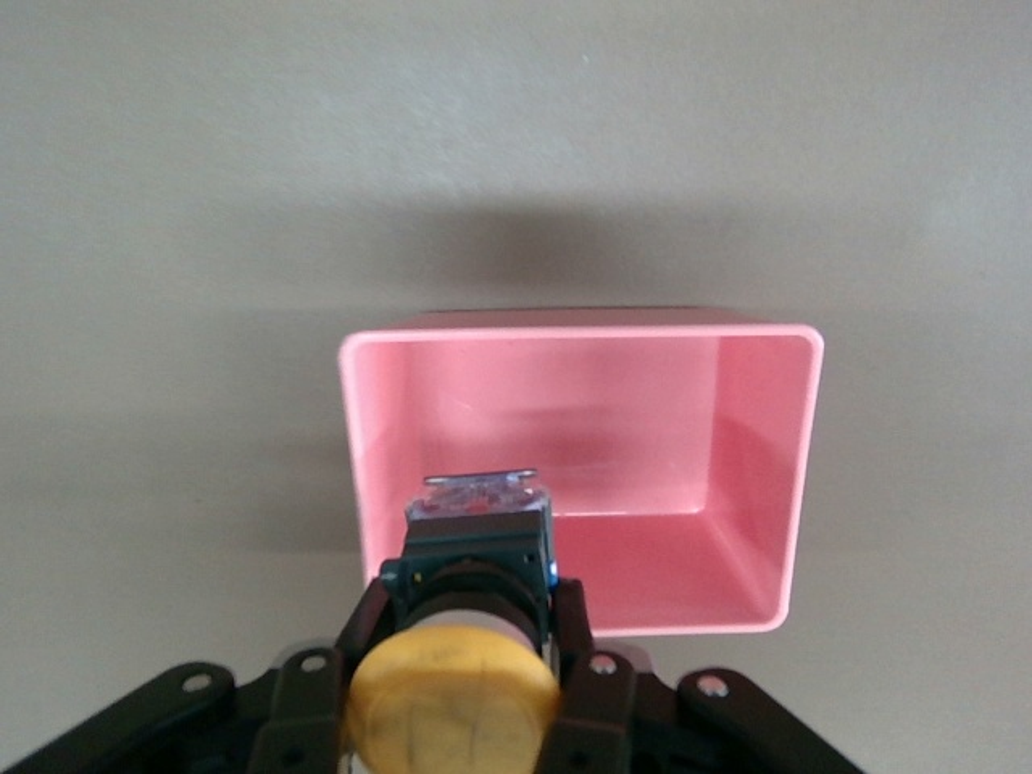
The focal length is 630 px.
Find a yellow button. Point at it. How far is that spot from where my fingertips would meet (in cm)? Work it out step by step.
Where the fingertips would meet: pixel (479, 616), depth ~ 16.4 cm
Yellow button: pixel (452, 700), depth ~ 10.5 cm
Forward = object depth - fingertip depth = 10.5 - 16.4 = -5.9 cm
Right of the fingertips ~ -0.1 cm
Down from the fingertips ~ -0.7 cm
Distance = sqrt(forward**2 + right**2 + down**2) = sqrt((-5.9)**2 + (-0.1)**2 + (-0.7)**2) = 5.9 cm
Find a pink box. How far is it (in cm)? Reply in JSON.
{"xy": [757, 482], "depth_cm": 23.5}
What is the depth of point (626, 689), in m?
0.110
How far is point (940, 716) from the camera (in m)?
0.320
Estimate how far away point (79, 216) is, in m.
0.240
